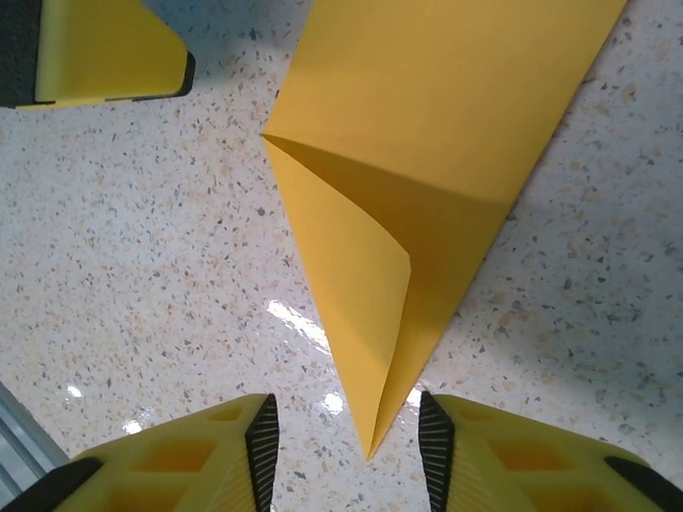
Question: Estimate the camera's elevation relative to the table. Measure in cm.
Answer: Around 14.3 centimetres

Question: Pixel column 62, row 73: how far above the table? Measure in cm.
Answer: Around 8.5 centimetres

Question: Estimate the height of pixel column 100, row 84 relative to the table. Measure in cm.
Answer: Around 7.6 centimetres

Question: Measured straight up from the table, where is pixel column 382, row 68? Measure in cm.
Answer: Around 0.0 centimetres

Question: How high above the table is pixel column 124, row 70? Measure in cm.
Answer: Around 7.0 centimetres

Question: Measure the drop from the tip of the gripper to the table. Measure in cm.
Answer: Around 6.0 centimetres

